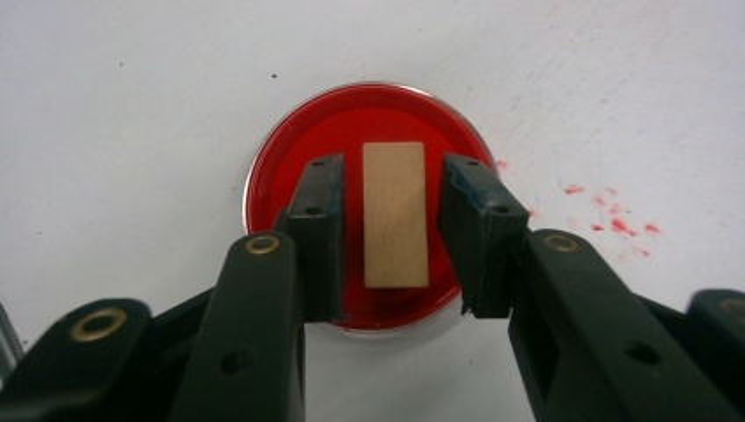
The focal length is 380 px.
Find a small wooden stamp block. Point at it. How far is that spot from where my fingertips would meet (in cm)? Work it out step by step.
Where the fingertips would meet: at (389, 194), depth ≈ 10.8 cm
Small wooden stamp block: at (394, 215), depth ≈ 9.8 cm
Forward = object depth − fingertip depth = 9.8 − 10.8 = -1.0 cm
Right of the fingertips ≈ 0.1 cm
Down from the fingertips ≈ 0.6 cm
Total distance = √(forward² + right² + down²) = √((-1.0)² + 0.1² + 0.6²) = 1.2 cm
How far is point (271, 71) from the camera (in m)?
0.14
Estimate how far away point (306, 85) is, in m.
0.14
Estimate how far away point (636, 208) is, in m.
0.12
